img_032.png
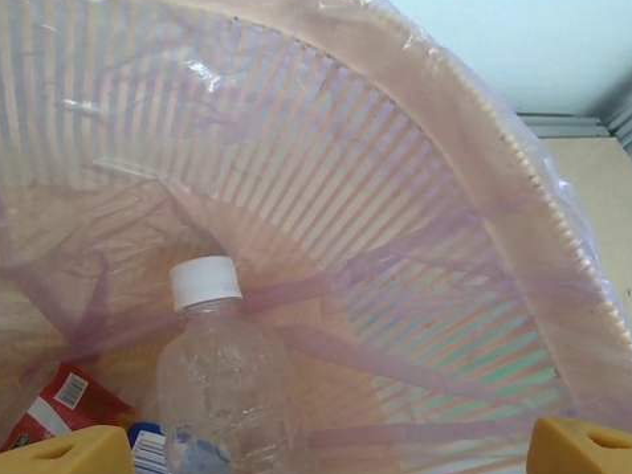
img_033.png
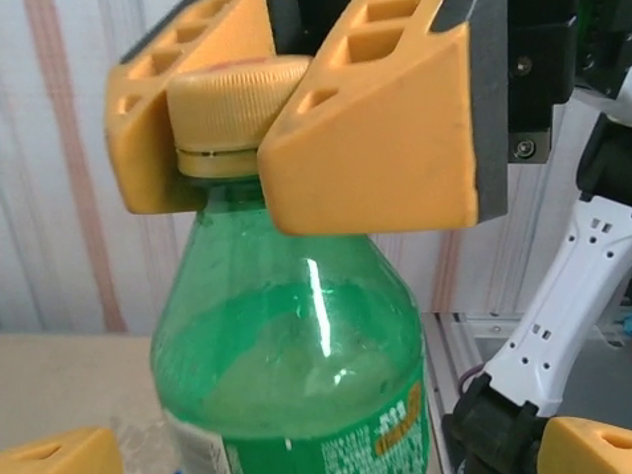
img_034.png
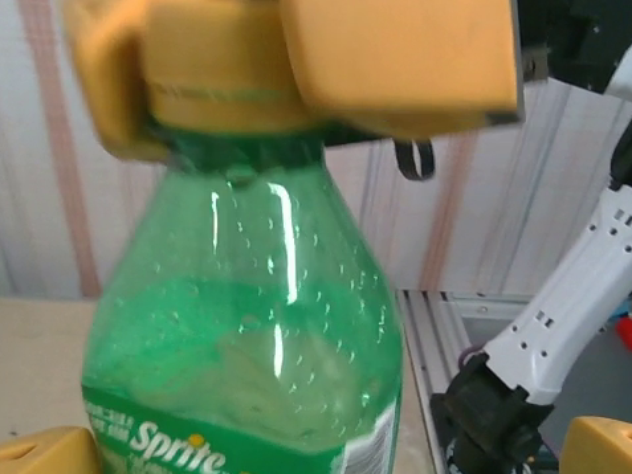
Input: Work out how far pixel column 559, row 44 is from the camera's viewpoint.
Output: 23cm
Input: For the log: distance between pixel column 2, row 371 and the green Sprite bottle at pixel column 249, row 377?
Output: 66cm
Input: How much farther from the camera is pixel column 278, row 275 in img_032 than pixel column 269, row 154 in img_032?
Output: 4cm
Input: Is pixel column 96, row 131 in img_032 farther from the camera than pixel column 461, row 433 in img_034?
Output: No
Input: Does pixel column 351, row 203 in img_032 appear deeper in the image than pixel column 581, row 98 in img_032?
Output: No
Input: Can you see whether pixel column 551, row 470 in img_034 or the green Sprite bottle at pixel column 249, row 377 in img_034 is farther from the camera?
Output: Pixel column 551, row 470 in img_034
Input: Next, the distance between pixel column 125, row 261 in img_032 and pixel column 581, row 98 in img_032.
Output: 89cm
